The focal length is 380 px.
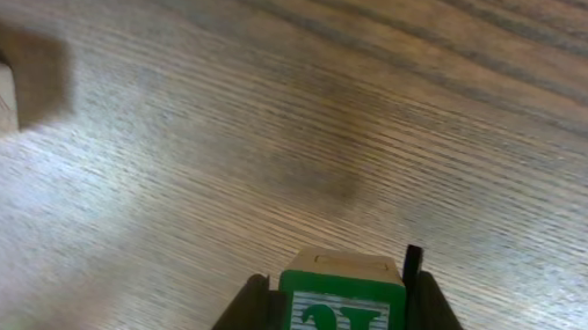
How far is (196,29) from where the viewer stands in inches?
5.06

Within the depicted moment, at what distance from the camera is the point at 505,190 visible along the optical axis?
119mm

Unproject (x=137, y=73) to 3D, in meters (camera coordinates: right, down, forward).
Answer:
(-0.057, -0.034, 0.142)

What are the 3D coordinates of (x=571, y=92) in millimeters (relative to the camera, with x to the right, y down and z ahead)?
(80, -21, 103)

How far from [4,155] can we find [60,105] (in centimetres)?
4.6

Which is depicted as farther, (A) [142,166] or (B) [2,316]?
(B) [2,316]

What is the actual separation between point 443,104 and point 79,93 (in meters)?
0.136

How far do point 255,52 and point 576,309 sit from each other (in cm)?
14.4

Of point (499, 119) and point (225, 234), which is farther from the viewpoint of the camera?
point (225, 234)

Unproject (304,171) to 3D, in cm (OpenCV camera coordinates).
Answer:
(0.4, 0.2, 13.7)

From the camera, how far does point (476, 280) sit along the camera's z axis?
0.134 m

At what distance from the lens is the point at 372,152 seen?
0.416ft

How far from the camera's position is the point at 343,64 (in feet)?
0.389

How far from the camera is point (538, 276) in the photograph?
12.6cm

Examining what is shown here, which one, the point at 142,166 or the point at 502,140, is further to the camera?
the point at 142,166

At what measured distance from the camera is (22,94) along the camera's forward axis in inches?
6.33

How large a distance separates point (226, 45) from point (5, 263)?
0.583 ft

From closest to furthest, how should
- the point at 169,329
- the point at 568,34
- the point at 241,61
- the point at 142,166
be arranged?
1. the point at 568,34
2. the point at 241,61
3. the point at 142,166
4. the point at 169,329

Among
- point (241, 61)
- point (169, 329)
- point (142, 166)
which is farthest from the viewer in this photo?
point (169, 329)

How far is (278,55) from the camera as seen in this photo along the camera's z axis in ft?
0.406

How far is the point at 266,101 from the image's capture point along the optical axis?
13.1 cm

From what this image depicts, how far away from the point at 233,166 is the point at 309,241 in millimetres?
41

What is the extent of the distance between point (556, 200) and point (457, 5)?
0.070 meters
